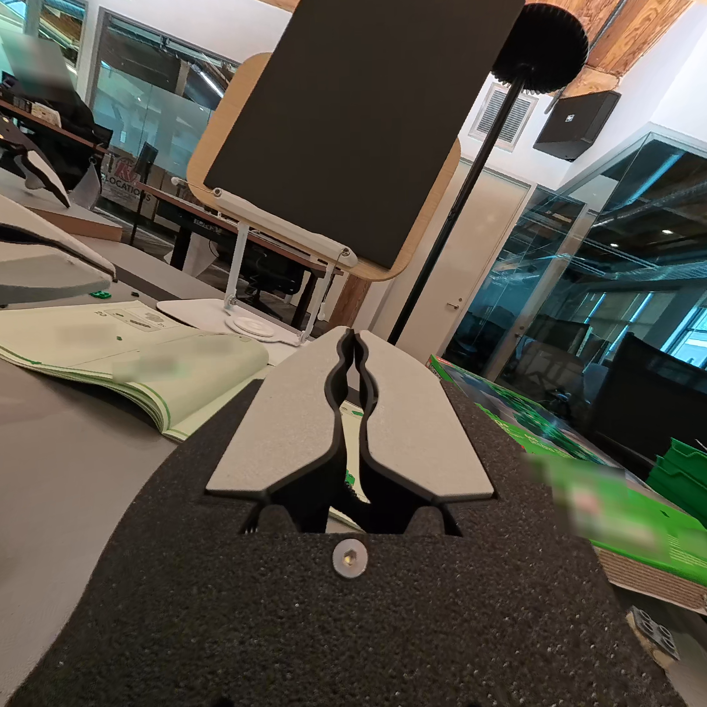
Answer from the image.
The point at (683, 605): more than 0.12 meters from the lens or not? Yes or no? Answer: yes
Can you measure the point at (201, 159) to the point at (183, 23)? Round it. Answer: 5.3 meters
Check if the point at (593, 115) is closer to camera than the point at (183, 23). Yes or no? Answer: yes
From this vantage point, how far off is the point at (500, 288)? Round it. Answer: 3.7 meters
